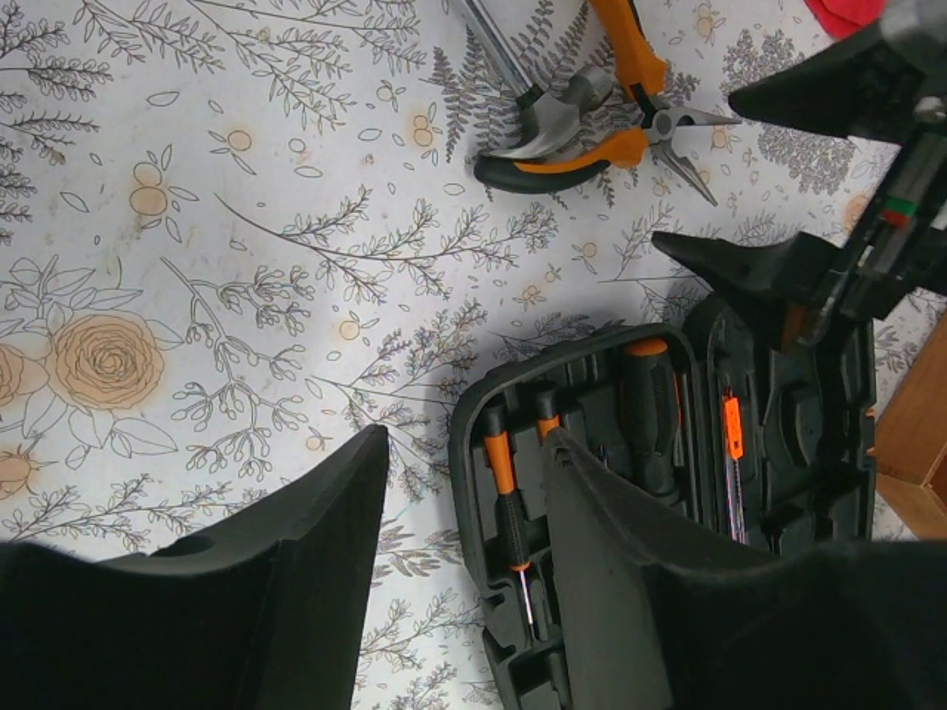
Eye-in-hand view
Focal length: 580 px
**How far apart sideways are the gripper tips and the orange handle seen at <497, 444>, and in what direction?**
Right by 1.4 centimeters

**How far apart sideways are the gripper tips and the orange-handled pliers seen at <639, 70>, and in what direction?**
Right by 8.4 centimeters

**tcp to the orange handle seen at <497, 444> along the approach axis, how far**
6.4 centimeters

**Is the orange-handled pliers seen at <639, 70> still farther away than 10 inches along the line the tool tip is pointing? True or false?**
False

